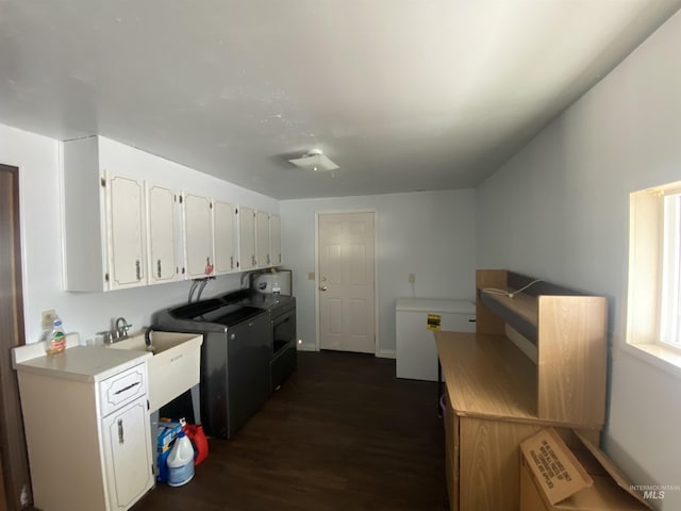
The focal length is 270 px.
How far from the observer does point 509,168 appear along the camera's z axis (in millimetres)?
2393

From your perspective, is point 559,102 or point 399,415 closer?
point 559,102

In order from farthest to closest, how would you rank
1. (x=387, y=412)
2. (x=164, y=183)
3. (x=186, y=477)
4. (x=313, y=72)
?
(x=387, y=412), (x=164, y=183), (x=186, y=477), (x=313, y=72)

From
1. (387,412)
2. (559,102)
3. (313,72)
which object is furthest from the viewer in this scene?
(387,412)

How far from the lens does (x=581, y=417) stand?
4.01ft

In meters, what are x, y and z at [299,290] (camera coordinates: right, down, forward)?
(-0.63, 0.53, 4.20)

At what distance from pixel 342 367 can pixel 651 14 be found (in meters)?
3.64

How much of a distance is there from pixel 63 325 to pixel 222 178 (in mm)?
1755

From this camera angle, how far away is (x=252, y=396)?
2.53m

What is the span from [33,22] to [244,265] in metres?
2.49

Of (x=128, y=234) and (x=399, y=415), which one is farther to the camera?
(x=399, y=415)

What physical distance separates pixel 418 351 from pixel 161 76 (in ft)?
10.9

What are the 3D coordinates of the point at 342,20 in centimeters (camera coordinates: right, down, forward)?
(1, -75, 87)

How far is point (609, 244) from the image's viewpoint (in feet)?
3.85

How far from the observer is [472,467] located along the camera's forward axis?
135 centimetres

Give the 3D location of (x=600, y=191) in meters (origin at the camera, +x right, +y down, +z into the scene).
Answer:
(1.17, -0.29, 1.23)

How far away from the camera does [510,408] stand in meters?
1.35

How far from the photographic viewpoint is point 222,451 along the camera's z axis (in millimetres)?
2119

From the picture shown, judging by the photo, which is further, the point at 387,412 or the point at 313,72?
the point at 387,412

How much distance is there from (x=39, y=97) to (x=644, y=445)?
2.93m

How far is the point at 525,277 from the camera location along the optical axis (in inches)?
76.4

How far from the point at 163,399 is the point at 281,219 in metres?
2.80

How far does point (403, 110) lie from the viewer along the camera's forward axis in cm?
146
